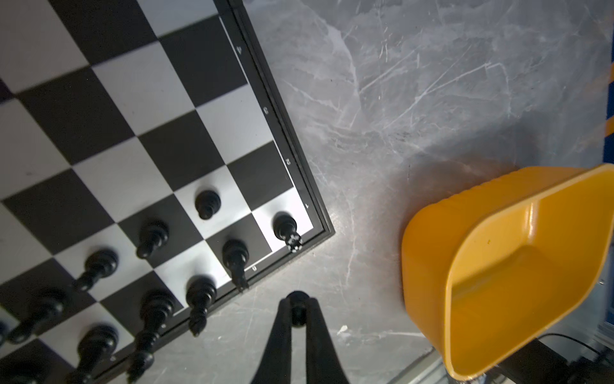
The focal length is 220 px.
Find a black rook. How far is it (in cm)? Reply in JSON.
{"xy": [285, 228], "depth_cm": 15.8}
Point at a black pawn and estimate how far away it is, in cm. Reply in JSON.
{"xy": [298, 316], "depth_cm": 8.7}
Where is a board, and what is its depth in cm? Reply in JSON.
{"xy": [295, 159], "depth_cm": 15.5}
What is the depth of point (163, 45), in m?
0.119
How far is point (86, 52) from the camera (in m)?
0.110
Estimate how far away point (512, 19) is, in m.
0.218
